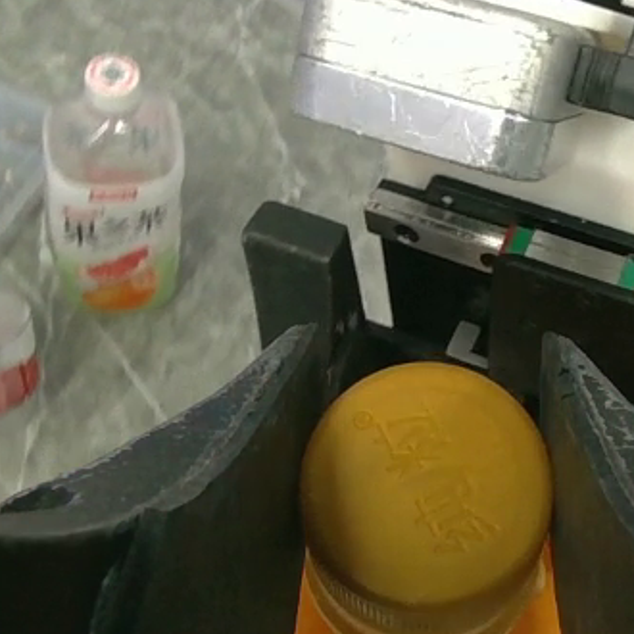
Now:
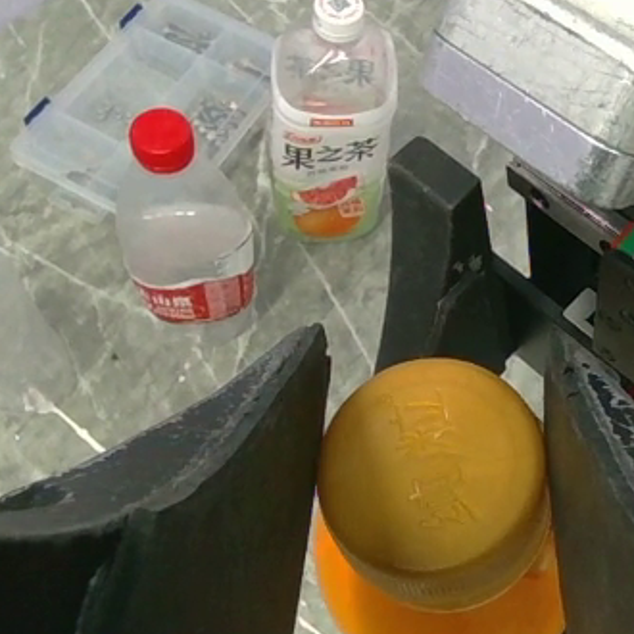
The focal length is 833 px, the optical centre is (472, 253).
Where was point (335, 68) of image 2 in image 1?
[114, 137]
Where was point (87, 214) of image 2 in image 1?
out of view
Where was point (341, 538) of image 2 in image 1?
moved
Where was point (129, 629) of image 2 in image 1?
on the gripper
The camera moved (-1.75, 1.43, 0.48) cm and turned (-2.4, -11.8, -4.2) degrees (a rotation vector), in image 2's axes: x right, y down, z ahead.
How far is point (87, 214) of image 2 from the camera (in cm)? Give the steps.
Match in image 1: out of view, so can't triangulate
Estimated depth ≈ 63.9 cm
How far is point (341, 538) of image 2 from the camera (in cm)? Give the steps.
Match in image 1: it moved, so can't triangulate
Estimated depth ≈ 13.1 cm
